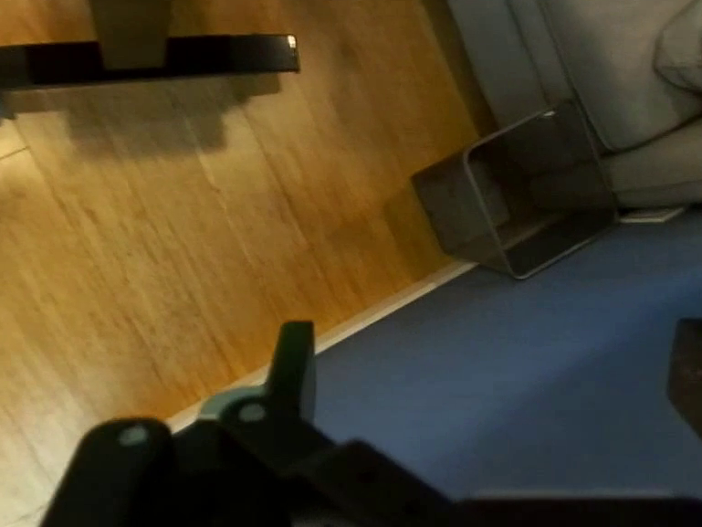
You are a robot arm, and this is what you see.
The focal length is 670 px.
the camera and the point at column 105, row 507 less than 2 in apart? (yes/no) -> No
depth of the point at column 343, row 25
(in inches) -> About 56.8 in
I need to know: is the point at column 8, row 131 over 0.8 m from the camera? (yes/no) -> Yes
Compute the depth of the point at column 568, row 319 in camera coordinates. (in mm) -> About 975 mm
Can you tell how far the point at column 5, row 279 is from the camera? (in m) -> About 1.255 m
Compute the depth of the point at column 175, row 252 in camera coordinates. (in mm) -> About 1354 mm
